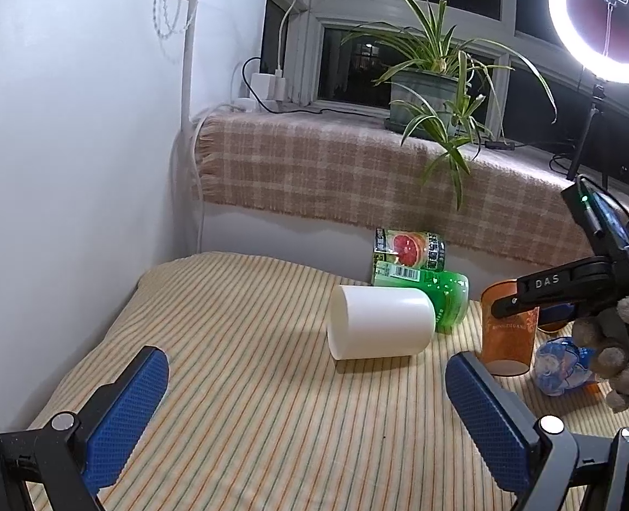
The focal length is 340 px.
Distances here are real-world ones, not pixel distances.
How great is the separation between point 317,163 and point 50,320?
0.393 m

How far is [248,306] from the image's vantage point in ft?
1.262

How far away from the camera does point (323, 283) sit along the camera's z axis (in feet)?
1.478

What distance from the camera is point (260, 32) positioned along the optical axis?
24.50 inches

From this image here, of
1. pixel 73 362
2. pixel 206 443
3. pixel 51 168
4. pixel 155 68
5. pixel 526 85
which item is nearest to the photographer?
pixel 206 443

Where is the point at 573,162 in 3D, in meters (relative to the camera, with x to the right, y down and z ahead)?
(0.472, -0.169, 0.456)

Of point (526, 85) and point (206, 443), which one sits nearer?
point (206, 443)

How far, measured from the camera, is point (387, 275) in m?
0.378

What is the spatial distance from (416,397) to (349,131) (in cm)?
34.7

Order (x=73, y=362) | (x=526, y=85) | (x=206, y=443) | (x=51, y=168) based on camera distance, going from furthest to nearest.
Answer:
1. (x=526, y=85)
2. (x=73, y=362)
3. (x=51, y=168)
4. (x=206, y=443)

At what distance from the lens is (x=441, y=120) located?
0.380 meters

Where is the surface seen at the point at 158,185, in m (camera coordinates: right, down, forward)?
(-0.227, -0.103, 0.445)

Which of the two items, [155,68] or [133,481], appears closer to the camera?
[133,481]

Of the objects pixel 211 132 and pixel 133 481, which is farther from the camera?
pixel 211 132

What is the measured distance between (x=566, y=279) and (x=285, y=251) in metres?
0.403

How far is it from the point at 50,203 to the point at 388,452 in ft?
1.274

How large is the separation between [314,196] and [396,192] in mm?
116

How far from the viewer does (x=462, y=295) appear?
0.356 m

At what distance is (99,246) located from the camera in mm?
346

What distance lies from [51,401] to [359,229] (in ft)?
1.459

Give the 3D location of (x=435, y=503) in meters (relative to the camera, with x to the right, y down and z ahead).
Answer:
(0.093, 0.186, 0.189)

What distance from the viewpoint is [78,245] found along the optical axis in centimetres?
30.8

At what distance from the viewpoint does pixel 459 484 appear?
204 millimetres
